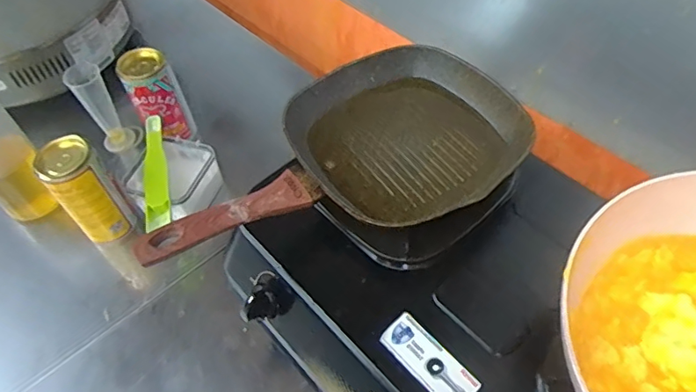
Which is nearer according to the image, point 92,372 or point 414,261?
point 414,261

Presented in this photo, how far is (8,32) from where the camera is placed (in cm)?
98.5

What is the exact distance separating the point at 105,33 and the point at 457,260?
2.369 feet

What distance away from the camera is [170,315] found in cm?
65.8

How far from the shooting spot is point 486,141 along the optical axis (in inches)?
23.58

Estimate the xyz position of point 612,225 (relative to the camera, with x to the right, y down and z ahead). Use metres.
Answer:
(0.227, 0.025, 0.446)

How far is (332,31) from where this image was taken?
107.2cm

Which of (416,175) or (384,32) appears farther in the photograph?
(384,32)

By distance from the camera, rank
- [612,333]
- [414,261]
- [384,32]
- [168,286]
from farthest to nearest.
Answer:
[384,32]
[168,286]
[414,261]
[612,333]

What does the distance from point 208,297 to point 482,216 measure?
1.177 feet

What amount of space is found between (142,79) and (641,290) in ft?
2.171

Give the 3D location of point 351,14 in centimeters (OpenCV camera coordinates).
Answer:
(0.8, -34.5, 99.0)

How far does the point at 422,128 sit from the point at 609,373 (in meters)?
0.324

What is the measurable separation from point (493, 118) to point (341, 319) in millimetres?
292

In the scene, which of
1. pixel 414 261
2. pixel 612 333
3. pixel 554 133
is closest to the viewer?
pixel 612 333

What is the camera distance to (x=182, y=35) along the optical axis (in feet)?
3.273

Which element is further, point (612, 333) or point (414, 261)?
point (414, 261)

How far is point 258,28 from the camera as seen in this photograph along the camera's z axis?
128.8 cm

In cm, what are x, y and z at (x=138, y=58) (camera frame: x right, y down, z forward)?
(-30.6, -20.1, 75.9)

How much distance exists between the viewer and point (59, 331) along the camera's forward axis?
27.76 inches

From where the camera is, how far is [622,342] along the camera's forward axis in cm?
42.2

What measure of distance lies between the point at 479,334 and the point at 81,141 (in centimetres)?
53.1

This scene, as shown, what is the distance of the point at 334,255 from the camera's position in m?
0.576
